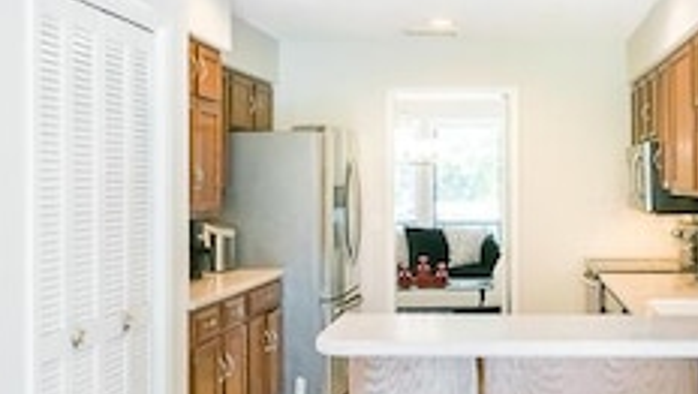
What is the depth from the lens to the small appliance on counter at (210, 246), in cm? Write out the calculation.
Opposite edges: (200, 220), (200, 278)
Real span parallel to the image plane ~ 31.7 cm
Span in the image = 278 - 220 = 58 px
Focal length ~ 1260 px
Depth = focal length * real span / span in the image = 1260 * 31.7 / 58 = 688.7 cm
